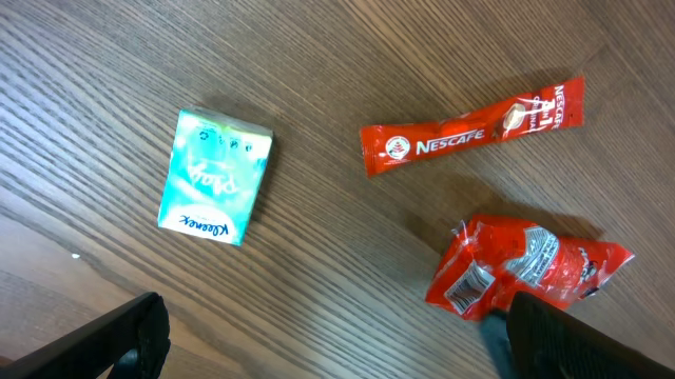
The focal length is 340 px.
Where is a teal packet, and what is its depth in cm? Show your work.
Position in the image: (222, 143)
Opposite edges: (198, 236), (228, 116)
Span in the image = sqrt((228 - 198)^2 + (236 - 116)^2) = 124 px
True span ≈ 7.4 cm
Distance = focal length * true span / span in the image = 340 * 7.4 / 124 = 20.3 cm
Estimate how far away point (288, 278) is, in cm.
25.8
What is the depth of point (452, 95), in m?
0.222
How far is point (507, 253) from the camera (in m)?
0.235
